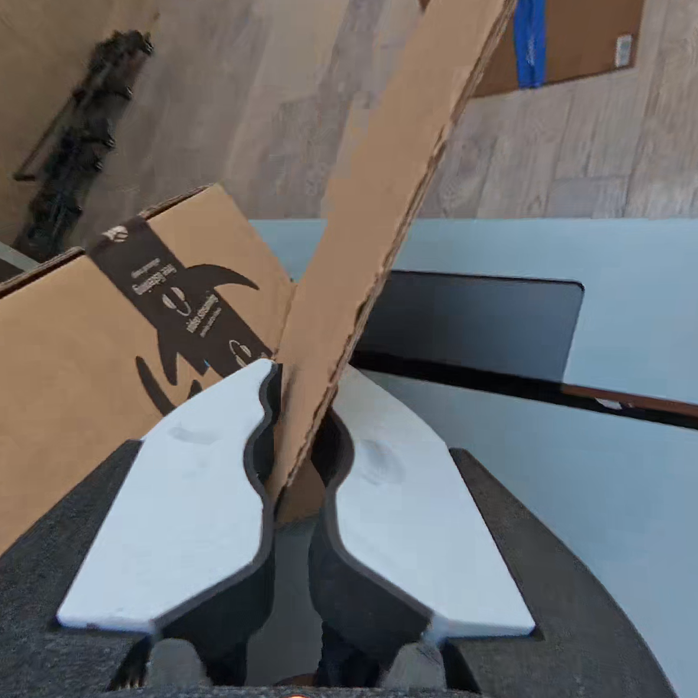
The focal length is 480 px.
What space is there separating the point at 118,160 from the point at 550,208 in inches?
74.55

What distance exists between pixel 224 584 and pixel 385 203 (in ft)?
0.29

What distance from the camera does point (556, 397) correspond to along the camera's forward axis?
1.435 feet

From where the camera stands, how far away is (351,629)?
0.07m

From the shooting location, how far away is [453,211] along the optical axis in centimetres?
139.6

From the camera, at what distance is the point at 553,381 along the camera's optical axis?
1.418ft

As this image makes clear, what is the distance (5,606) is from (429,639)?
57 millimetres

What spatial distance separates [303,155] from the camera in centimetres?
171.1

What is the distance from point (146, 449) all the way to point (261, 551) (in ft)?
0.11

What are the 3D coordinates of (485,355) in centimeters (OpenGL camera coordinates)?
(12.5, -1.1, -46.3)

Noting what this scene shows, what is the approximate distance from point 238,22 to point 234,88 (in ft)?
1.21

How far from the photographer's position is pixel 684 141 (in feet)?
4.05

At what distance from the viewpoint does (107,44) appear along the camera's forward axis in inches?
93.77

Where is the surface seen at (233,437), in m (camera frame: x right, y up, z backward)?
(-0.024, -0.018, -0.093)

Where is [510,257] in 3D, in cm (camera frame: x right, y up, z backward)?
(15.2, 8.3, -49.2)

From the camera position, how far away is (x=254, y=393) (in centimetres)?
10.7

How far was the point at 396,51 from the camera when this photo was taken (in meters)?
1.70

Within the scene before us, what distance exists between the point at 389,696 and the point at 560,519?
1.266 ft
